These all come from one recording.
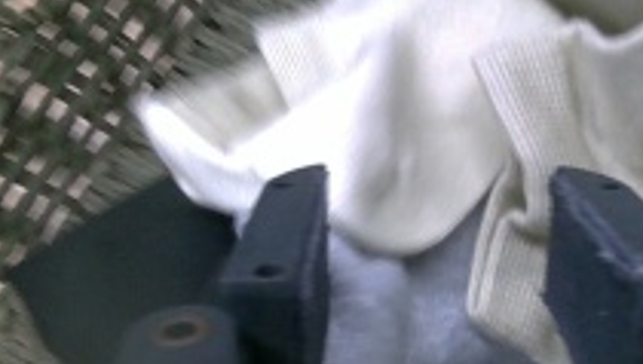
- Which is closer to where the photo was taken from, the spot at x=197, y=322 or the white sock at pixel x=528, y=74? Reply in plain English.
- Between the spot at x=197, y=322 and the white sock at pixel x=528, y=74, the one that comes first in depth is the spot at x=197, y=322.
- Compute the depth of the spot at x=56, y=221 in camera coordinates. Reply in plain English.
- The range from the camera to the spot at x=56, y=221 is 22.1 cm.
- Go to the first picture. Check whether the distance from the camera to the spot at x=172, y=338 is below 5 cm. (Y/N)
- N
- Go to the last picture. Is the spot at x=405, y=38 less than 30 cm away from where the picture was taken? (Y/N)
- Y
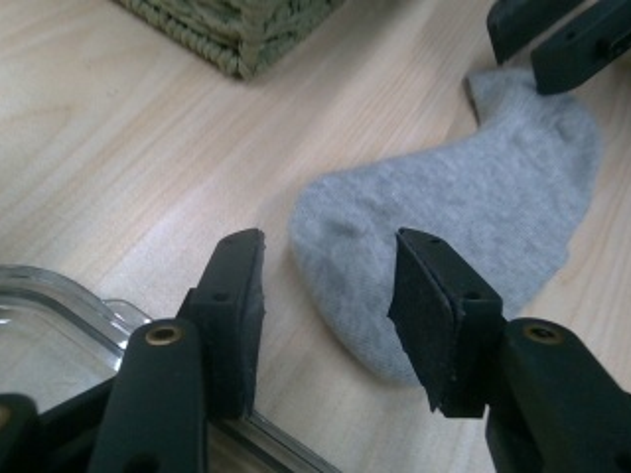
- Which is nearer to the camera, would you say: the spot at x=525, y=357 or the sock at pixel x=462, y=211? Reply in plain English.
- Comparing the spot at x=525, y=357 with the sock at pixel x=462, y=211, the nearer to the camera is the spot at x=525, y=357.
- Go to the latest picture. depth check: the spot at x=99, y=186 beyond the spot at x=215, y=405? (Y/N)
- Y
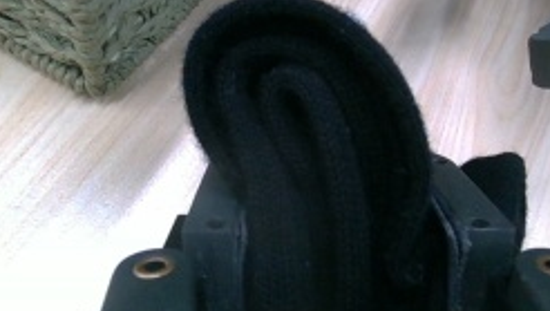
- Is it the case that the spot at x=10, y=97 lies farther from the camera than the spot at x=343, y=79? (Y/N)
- Y
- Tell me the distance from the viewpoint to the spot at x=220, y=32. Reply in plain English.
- The spot at x=220, y=32 sits 6.9 cm from the camera.
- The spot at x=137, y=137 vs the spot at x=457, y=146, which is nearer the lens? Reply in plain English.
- Of the spot at x=137, y=137 and the spot at x=457, y=146, the shallower in depth is the spot at x=137, y=137.
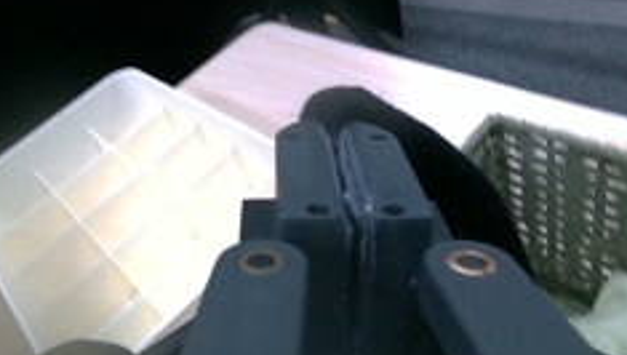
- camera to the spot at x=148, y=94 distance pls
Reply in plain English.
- The depth of the spot at x=148, y=94 is 53.7 cm.
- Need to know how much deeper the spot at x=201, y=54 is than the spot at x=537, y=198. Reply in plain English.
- The extra depth of the spot at x=201, y=54 over the spot at x=537, y=198 is 132.8 cm.
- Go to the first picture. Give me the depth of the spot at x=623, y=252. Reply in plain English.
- The camera sees the spot at x=623, y=252 at a depth of 7.5 cm.
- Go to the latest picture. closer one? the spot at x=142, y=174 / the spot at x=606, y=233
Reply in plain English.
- Out of the spot at x=142, y=174 and the spot at x=606, y=233, closest to the camera is the spot at x=606, y=233.
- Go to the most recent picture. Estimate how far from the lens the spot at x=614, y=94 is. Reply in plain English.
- The spot at x=614, y=94 appears at a camera distance of 131.7 cm.
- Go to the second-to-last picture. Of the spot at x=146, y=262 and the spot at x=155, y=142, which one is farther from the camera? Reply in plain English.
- Measured from the camera, the farther of the spot at x=155, y=142 and the spot at x=146, y=262 is the spot at x=155, y=142.
